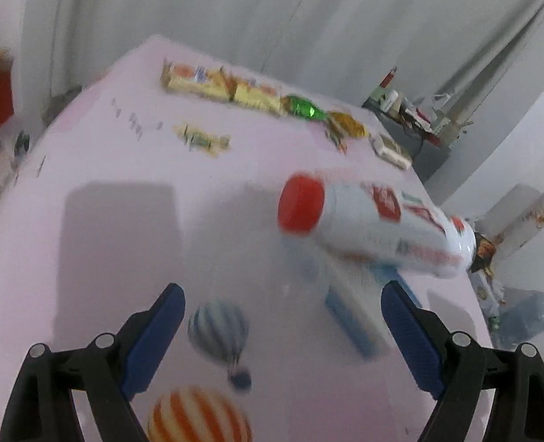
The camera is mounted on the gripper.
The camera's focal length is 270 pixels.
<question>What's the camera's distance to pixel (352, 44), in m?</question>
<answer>0.833m</answer>
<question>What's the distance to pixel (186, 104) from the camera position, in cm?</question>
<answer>30.1cm</answer>
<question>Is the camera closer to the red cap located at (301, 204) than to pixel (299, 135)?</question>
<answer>Yes</answer>
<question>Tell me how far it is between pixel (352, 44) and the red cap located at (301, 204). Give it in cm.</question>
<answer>98.5cm</answer>
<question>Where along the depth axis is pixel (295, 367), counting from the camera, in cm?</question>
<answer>16.4cm</answer>
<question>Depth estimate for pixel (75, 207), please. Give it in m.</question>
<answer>0.161m</answer>
